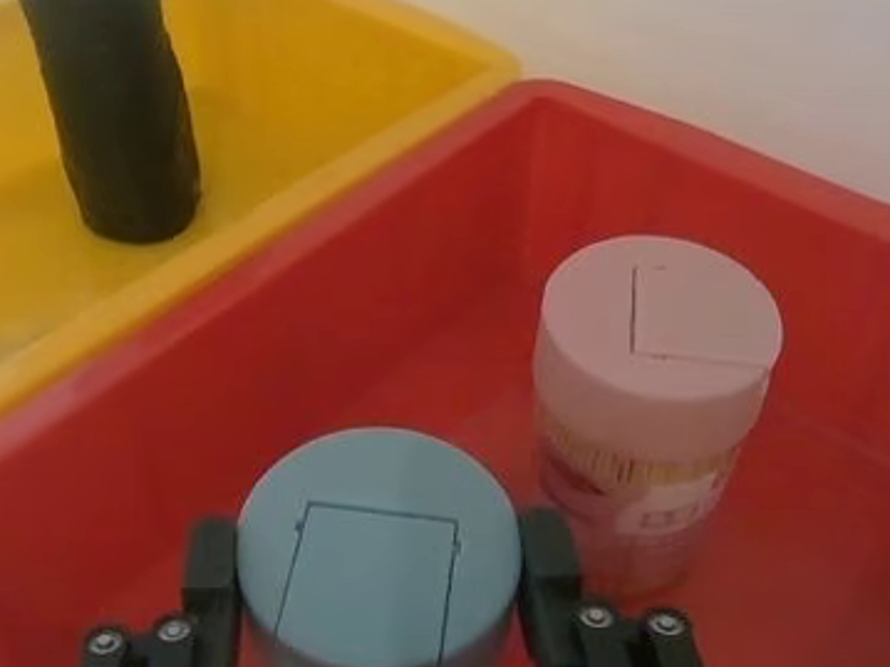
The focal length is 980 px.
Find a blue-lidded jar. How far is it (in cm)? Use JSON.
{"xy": [375, 576], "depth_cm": 16.0}
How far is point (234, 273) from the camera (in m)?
0.242
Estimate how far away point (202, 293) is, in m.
0.237
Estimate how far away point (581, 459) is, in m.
0.211
